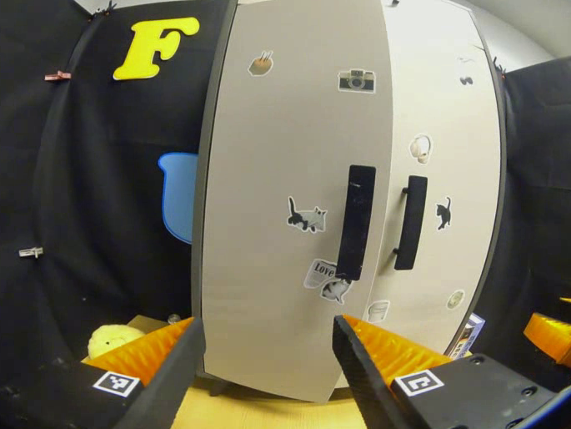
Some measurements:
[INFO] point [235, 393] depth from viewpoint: 47.8 centimeters
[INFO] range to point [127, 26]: 62.2 centimeters
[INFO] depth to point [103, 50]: 62.0 centimeters
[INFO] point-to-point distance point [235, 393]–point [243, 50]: 76.8 centimeters
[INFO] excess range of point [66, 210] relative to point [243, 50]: 35.5 centimeters
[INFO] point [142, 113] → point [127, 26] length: 47.7 centimeters
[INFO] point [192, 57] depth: 66.6 centimeters
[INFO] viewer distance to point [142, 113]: 67.9 centimeters
